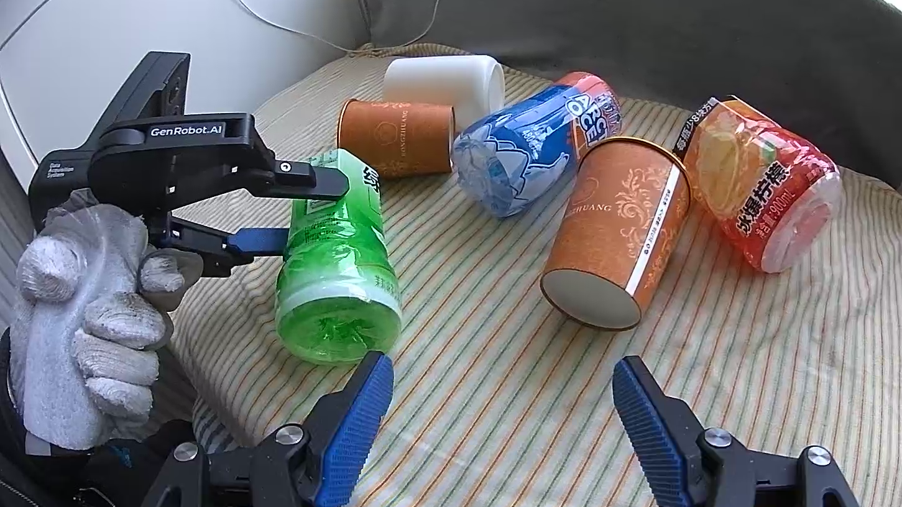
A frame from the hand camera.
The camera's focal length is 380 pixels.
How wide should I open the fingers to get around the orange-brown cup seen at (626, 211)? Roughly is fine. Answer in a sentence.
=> Edge to edge, the orange-brown cup seen at (626, 211) spans 2 in.
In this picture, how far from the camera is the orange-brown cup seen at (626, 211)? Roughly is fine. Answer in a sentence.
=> From the viewpoint of this photo, the orange-brown cup seen at (626, 211) is 7 in away.
